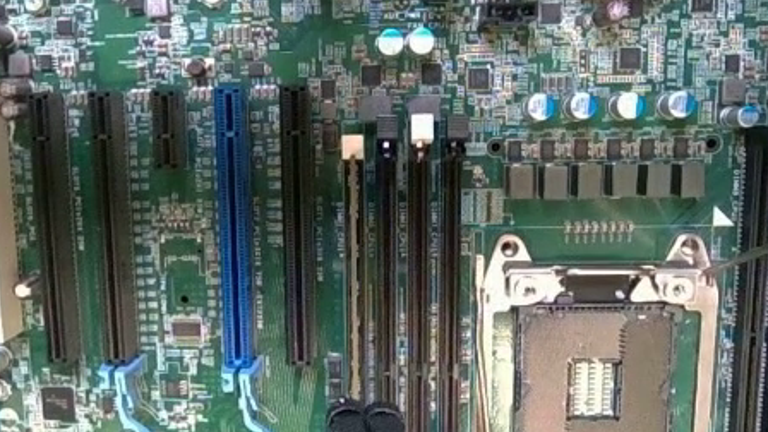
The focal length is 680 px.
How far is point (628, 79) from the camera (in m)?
0.208
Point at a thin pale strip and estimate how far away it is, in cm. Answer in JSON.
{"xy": [355, 273], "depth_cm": 21.7}
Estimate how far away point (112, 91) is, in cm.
21.2
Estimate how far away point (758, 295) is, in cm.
21.1
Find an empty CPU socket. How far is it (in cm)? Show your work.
Pixel: (594, 366)
Endpoints: (508, 361), (714, 361)
Span in pixels = 714 - 508 = 206 px
Physical span: about 6.6 cm
Distance from the camera = focal length * physical span / span in pixels = 680 * 6.6 / 206 = 21.8 cm
